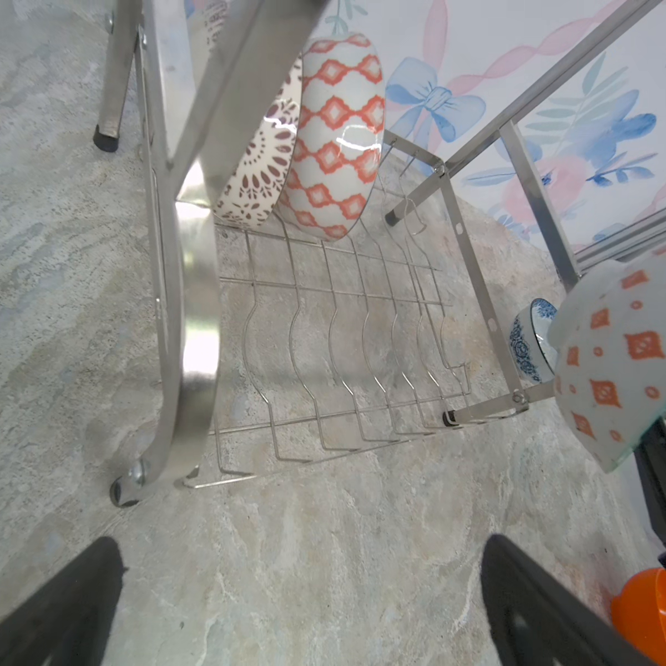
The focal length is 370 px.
what side of the gripper is the orange-lattice bowl near column 333, row 138 on, horizontally speaking, in this image?
a) left
b) right
b
Would you say the dark-lattice bowl near column 261, row 168 sits to the left of the claw?
a) No
b) Yes
b
Should the gripper move down or up in the image if it needs to close in on the dark-lattice bowl near column 261, row 168?
a) down
b) up
b
